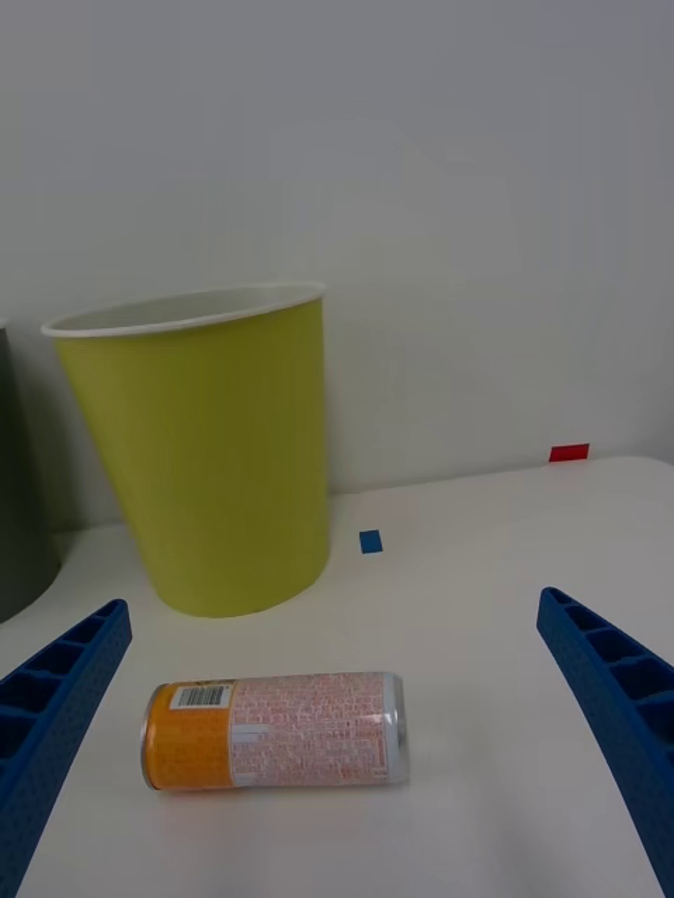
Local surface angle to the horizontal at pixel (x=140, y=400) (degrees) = 82
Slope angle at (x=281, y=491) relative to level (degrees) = 83
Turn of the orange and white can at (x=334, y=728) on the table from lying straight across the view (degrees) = 1
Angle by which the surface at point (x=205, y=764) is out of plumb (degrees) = 17
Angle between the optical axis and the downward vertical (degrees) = 68
